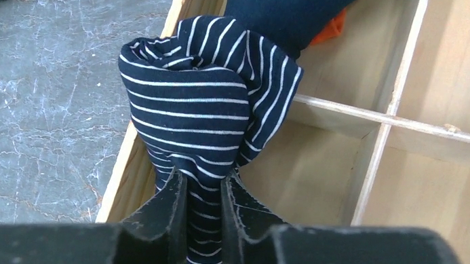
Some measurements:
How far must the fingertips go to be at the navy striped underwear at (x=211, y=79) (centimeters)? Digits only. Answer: 5.4
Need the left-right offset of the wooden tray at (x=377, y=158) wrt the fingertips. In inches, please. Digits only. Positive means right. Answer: +2.6
